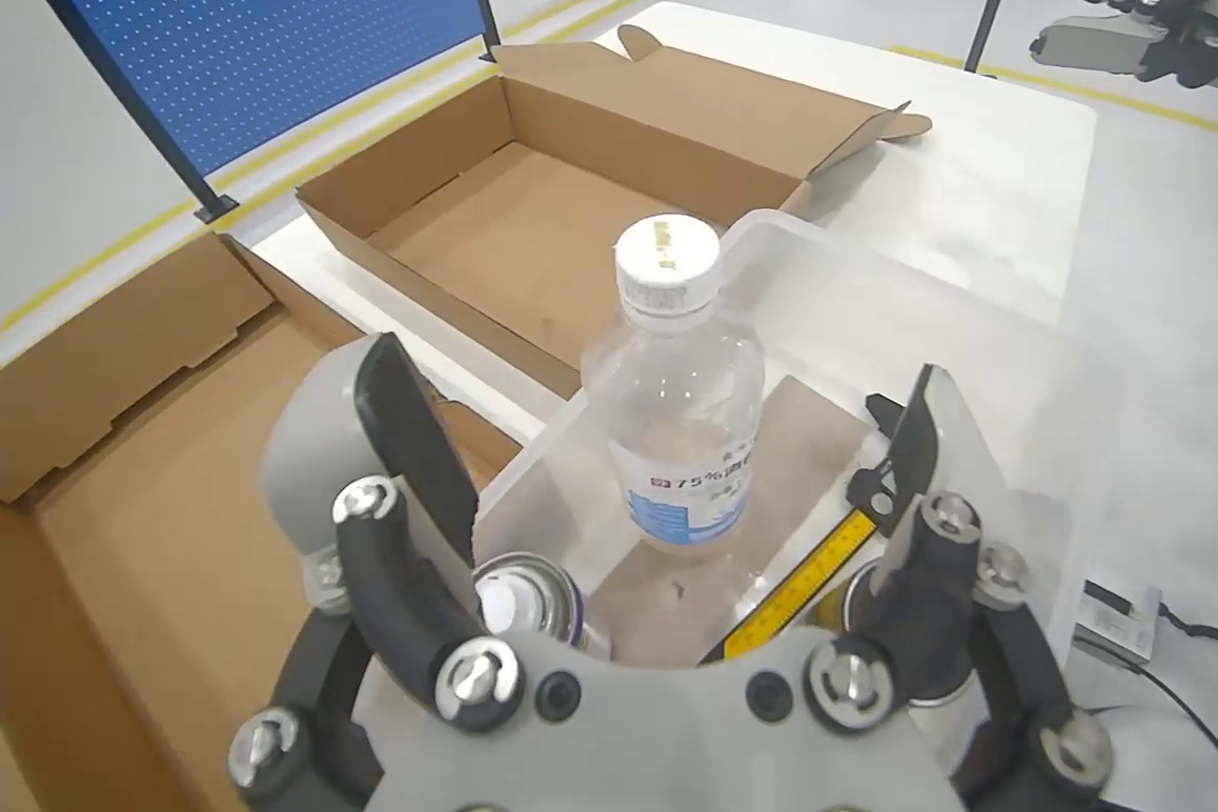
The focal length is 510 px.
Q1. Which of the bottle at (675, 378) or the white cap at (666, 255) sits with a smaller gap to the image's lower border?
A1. The bottle

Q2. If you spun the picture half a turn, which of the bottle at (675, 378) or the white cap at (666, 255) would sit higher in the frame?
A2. The bottle

